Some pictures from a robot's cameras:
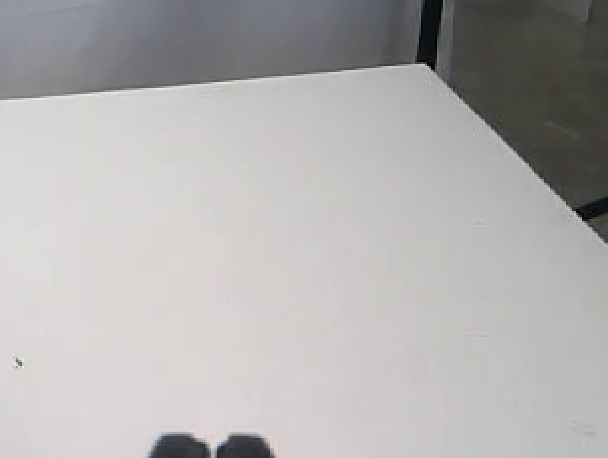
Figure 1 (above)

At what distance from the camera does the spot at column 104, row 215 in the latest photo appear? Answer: 53.8 cm
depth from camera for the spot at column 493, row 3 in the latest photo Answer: 351.1 cm
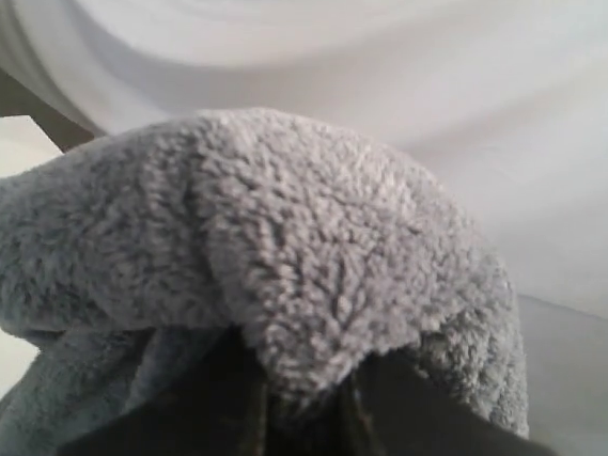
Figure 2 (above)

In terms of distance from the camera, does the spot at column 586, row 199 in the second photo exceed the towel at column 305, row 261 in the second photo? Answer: Yep
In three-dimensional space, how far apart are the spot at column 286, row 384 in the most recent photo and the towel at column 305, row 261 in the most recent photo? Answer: 1.9 cm
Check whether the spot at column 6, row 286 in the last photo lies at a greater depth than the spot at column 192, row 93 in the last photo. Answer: Nope
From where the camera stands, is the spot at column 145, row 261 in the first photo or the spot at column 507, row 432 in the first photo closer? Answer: The spot at column 507, row 432 in the first photo
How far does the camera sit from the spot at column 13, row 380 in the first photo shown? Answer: 41.1 cm
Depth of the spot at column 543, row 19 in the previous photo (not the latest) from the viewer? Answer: 337.9 cm
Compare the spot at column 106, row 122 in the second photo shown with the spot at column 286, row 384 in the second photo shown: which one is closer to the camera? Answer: The spot at column 286, row 384 in the second photo shown
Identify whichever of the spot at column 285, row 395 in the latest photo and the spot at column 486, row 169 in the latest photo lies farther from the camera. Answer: The spot at column 486, row 169 in the latest photo
